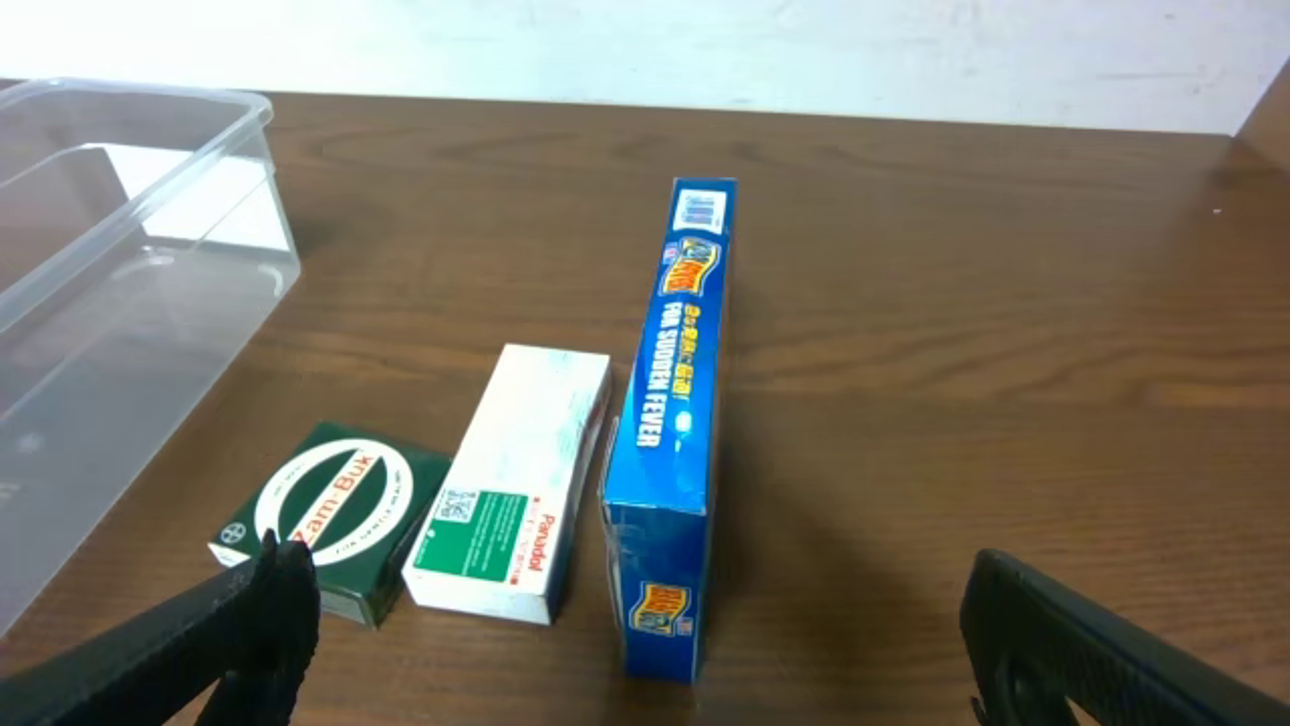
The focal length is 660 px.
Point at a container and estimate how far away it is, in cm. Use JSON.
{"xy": [150, 263], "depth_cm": 25.9}
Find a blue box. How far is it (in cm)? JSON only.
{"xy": [660, 470], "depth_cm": 16.3}
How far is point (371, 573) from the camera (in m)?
0.223
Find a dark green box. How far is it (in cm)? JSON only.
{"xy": [347, 497], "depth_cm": 24.4}
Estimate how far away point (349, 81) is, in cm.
56.1
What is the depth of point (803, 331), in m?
0.362
